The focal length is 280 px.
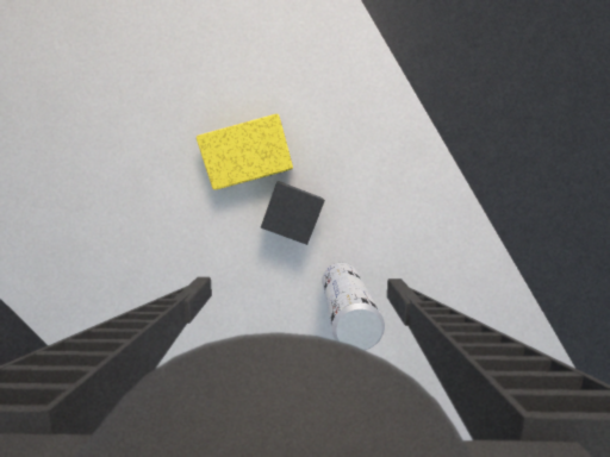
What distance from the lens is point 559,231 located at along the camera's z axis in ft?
4.010

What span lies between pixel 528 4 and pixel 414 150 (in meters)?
1.202

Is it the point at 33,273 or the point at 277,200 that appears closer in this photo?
the point at 277,200

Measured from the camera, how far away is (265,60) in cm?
35.1

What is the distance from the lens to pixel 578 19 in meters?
1.061

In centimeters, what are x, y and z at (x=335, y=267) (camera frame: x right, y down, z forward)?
(4.1, 5.3, 38.6)

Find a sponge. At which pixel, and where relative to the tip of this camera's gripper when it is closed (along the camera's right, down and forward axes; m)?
[244, 151], offset (-0.071, -0.124, 0.203)

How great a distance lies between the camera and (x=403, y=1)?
1.038 meters

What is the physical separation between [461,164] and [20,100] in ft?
4.216

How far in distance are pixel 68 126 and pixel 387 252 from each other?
0.453 metres

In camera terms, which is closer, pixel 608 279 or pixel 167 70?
pixel 167 70

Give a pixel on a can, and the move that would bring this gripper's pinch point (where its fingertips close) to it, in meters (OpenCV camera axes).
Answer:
(352, 307), offset (0.049, 0.047, 0.132)

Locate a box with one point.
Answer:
(292,212)

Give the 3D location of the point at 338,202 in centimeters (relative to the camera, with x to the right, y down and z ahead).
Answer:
(4.6, -3.5, 38.8)

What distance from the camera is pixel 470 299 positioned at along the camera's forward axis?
16.51 inches

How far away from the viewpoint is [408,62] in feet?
3.540

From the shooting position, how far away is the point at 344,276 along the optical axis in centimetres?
34.7

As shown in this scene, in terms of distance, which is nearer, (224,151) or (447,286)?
(224,151)

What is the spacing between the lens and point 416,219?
39.4 cm

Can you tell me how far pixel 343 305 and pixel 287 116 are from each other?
0.244m
